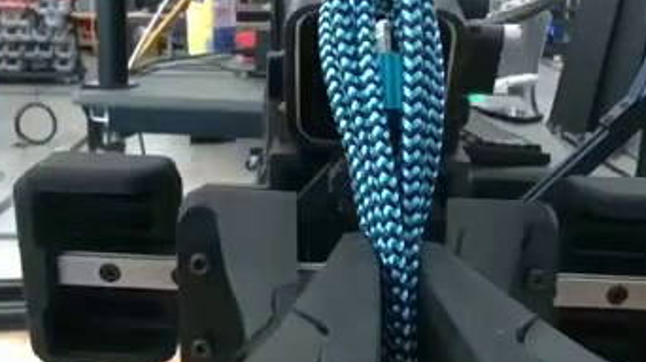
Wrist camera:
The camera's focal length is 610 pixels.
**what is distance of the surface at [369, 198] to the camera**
approximately 10.0 cm

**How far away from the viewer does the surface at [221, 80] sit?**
approximately 108.9 cm

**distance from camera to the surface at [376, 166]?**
approximately 10.0 cm

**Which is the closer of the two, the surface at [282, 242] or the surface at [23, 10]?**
the surface at [282, 242]

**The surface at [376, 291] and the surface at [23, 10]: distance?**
approximately 535.8 cm

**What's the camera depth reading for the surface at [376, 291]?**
approximately 8.5 cm

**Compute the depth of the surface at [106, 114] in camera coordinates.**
approximately 97.6 cm

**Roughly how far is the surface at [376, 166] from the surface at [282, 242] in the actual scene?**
approximately 5.5 cm

